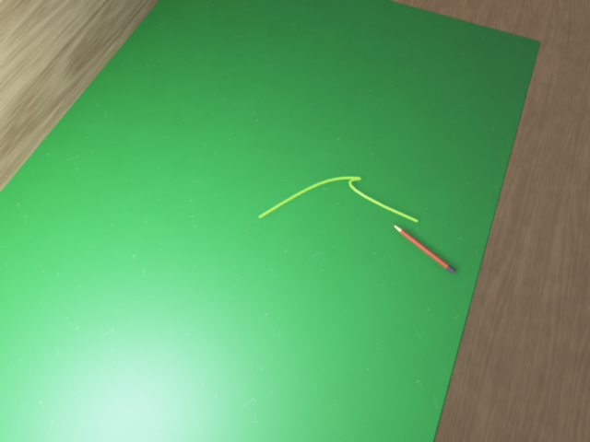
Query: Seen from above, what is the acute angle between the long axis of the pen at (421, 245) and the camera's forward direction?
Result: 45°
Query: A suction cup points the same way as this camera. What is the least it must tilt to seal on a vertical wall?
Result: 65°
